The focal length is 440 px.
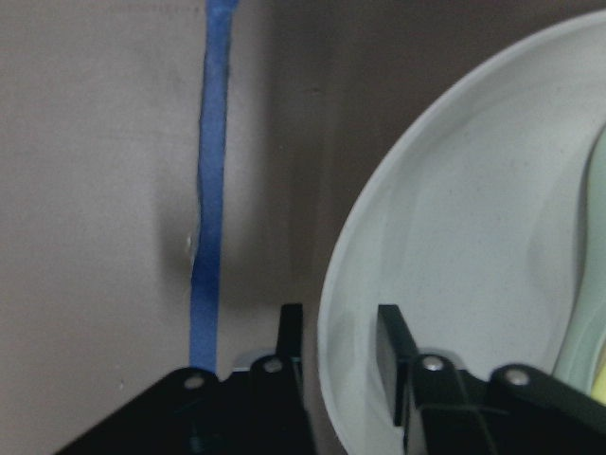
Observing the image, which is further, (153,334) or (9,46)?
(153,334)

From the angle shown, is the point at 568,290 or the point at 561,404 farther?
the point at 568,290

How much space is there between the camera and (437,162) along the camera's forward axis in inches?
5.98

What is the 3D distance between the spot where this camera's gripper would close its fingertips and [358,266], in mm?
25

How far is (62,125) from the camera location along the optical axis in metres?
0.14

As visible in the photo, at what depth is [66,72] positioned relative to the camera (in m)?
0.14

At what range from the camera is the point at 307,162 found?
0.516 feet

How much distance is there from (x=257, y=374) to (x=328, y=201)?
0.241ft

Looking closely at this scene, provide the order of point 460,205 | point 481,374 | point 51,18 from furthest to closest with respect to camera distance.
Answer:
point 481,374 > point 460,205 > point 51,18

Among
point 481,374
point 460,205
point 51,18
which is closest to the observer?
point 51,18

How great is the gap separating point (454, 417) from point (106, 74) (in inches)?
5.38

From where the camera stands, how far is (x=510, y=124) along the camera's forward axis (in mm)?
152

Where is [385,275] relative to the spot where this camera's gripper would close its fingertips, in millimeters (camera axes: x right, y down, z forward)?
(16, -21, 4)

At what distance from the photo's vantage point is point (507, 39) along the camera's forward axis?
0.502 feet

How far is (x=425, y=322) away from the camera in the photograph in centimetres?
17.2

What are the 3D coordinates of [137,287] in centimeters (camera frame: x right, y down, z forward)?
(-6.4, 2.3, 16.3)

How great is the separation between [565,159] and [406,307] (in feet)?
0.26

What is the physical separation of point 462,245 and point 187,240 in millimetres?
101

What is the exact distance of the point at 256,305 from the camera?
0.17m

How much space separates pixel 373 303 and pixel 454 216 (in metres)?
0.04

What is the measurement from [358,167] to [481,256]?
5.8cm

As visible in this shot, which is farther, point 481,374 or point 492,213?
point 481,374

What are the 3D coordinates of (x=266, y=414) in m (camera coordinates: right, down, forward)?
(-0.009, 0.037, 0.087)

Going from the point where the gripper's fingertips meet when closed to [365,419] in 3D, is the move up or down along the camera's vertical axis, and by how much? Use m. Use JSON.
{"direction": "down", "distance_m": 0.036}

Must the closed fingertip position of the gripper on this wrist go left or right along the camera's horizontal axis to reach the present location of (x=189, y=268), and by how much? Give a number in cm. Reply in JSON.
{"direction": "left", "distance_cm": 5.6}

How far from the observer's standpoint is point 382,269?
0.16 m

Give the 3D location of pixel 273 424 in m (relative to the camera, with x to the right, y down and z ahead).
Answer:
(-0.007, 0.037, 0.083)
